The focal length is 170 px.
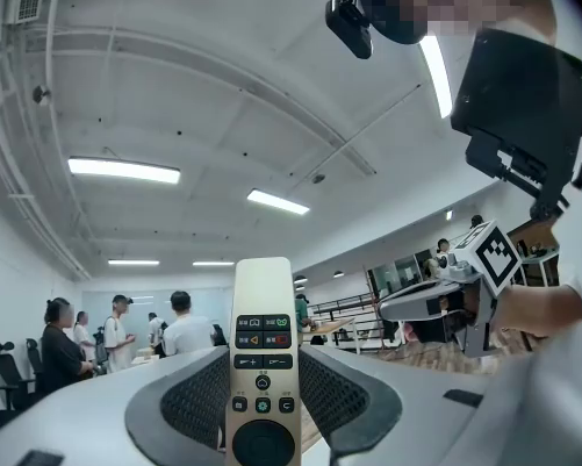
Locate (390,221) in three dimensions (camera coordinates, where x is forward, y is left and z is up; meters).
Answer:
(3.213, -1.895, 0.257)

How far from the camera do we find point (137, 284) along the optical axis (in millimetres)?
3667

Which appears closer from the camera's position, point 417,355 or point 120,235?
point 417,355

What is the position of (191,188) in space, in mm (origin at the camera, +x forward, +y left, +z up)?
(3000, 1856, 894)

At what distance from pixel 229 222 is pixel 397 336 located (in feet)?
15.585

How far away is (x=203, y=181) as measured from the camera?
2969 millimetres

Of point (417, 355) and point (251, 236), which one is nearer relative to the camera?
point (417, 355)

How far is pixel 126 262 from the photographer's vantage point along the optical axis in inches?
115.41

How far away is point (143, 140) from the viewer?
5.979 ft

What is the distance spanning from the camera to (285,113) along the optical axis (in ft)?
6.565

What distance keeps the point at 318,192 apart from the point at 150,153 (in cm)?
332.5

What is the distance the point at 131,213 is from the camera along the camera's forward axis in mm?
2916

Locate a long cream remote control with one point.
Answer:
(263, 379)

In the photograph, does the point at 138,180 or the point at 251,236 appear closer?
the point at 138,180

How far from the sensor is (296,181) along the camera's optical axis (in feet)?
12.011

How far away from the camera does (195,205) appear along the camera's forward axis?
3.457 m

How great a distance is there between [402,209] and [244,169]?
293.9cm

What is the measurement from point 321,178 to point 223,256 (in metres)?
4.551
